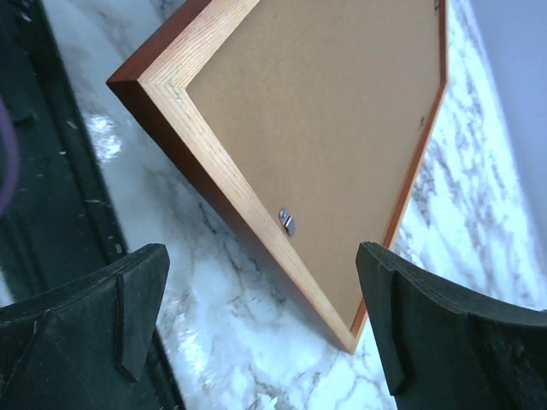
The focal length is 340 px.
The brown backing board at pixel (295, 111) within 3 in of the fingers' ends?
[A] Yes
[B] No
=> B
